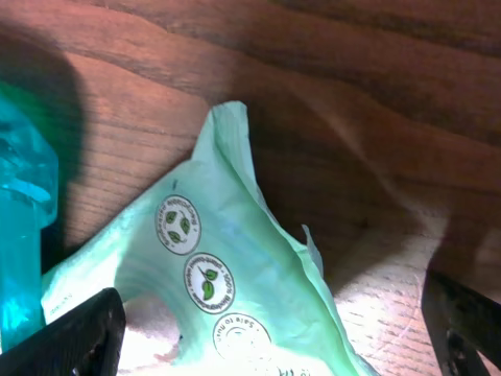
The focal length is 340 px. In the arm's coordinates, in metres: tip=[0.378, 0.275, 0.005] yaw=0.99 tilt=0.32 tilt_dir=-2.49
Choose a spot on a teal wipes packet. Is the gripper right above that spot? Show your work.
Teal wipes packet: pixel (196, 249)
Where the gripper would land: (263, 310)
Error right in the image ≈ -0.011 m
Error up in the image ≈ 0.025 m
Image right, in the arm's axes = (cos(yaw), sin(yaw)) = (cos(0.99), sin(0.99)) = (0.549, 0.836)
Image up, in the arm's axes = (-sin(yaw), cos(yaw)) = (-0.836, 0.549)
Move = error right × image right + error up × image up = -0.011 × (0.549, 0.836) + 0.025 × (-0.836, 0.549) = (-0.027, 0.005) m
Goal = tip + move = (0.378, 0.275) + (-0.027, 0.005) = (0.351, 0.280) m
Distance to move = √((-0.027)² + 0.005²) = 0.027 m
Lined up (within 0.02 m)? 0.027 ≥ 0.02, so no
